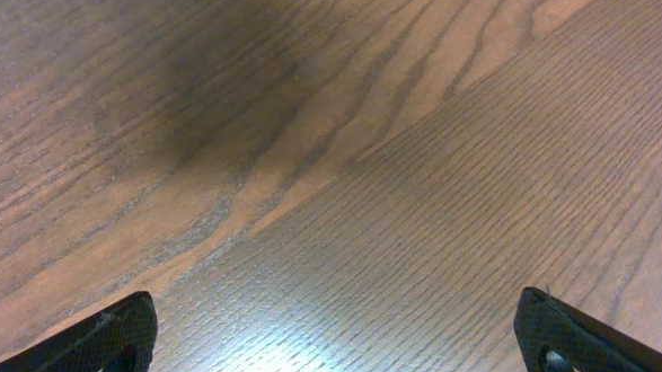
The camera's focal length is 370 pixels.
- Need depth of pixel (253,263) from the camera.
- Approximately 20.2 centimeters.
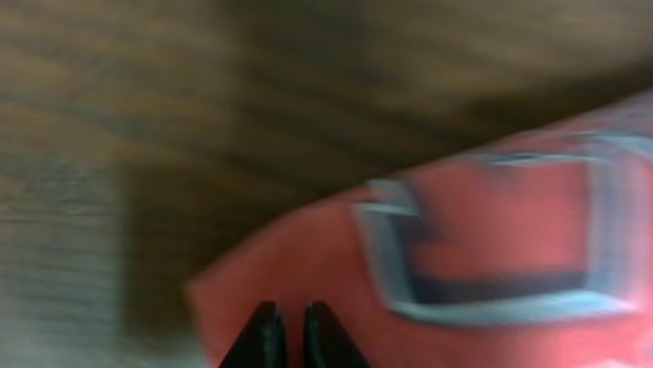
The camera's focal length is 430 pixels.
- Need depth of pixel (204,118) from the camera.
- Approximately 12.3 centimeters.
